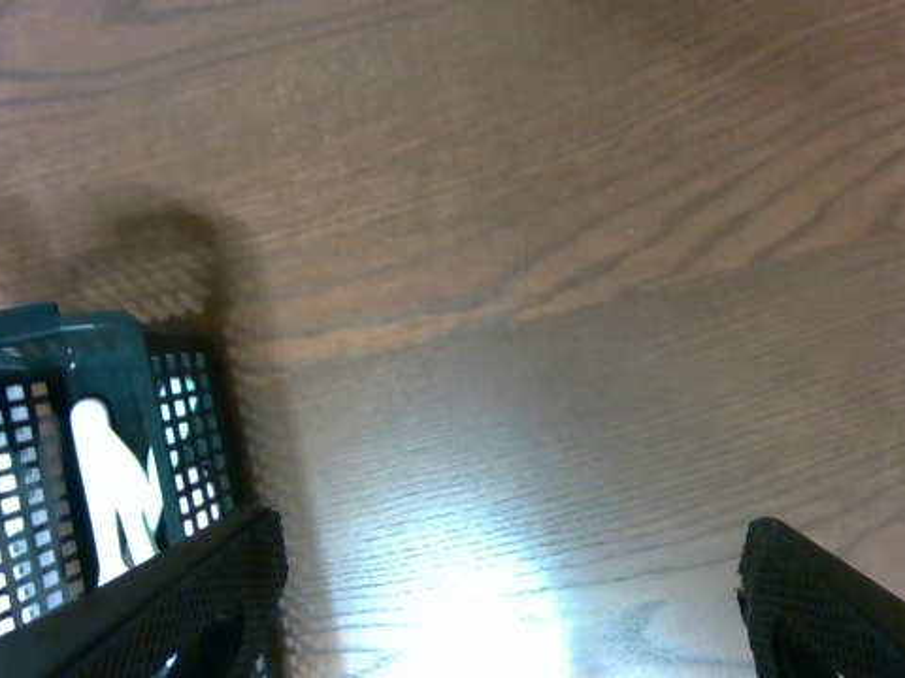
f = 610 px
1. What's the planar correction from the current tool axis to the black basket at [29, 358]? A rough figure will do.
28 centimetres to the left, 8 centimetres down
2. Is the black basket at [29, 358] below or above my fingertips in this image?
above
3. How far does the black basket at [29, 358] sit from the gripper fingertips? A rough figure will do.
37 centimetres
